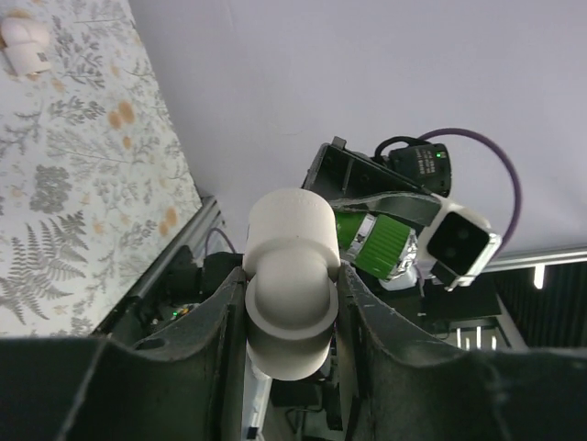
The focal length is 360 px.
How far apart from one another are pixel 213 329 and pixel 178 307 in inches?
23.65

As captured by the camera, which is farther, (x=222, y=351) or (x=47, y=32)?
(x=47, y=32)

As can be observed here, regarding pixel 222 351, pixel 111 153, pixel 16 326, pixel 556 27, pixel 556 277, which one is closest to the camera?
pixel 222 351

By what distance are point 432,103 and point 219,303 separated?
0.76 metres

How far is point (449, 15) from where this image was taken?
66.6 cm

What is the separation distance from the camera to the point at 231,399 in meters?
0.10

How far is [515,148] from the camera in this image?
2.512ft

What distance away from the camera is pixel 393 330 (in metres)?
0.08

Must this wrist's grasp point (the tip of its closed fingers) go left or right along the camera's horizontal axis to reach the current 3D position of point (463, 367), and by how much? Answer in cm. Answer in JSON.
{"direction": "right", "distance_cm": 2.1}

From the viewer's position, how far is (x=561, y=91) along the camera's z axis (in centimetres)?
70.6

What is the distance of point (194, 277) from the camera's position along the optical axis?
61.8 cm

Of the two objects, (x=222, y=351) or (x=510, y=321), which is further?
(x=510, y=321)

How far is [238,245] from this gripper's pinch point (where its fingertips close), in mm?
830

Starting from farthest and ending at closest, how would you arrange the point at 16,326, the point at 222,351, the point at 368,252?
the point at 16,326, the point at 368,252, the point at 222,351

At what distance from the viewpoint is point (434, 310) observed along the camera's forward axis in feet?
3.33

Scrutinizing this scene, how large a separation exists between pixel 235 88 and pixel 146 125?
20.8cm

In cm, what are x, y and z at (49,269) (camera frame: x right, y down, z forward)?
(-29.3, 5.6, 41.7)

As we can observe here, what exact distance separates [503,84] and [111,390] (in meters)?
0.85

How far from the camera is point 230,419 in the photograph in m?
0.09

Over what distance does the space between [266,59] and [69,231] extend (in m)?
0.49

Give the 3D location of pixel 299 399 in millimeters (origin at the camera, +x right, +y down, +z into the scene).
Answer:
(4, 1708, 3441)

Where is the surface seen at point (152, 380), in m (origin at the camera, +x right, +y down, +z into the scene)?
(-0.020, 0.021, 0.048)

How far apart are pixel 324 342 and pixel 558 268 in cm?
418.4

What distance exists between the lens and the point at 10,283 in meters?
0.37

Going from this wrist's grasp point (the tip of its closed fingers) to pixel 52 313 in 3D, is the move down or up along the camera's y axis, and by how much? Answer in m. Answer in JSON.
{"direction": "down", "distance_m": 0.088}

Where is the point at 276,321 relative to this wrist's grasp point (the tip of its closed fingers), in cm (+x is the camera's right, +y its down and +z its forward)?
(-0.5, 1.2, -3.3)

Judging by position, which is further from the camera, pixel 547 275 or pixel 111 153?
pixel 547 275
